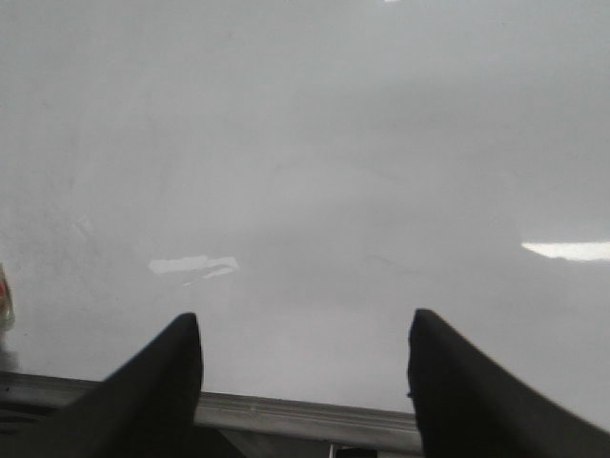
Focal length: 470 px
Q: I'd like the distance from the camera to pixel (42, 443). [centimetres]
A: About 6.4 cm
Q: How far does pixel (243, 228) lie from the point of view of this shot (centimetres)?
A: About 26.9 cm
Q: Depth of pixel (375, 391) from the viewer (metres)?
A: About 0.252 m
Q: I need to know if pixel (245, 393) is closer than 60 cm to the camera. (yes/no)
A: Yes
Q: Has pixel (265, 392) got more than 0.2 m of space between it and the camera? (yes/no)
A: Yes
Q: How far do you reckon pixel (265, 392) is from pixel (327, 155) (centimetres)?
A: About 14.2 cm
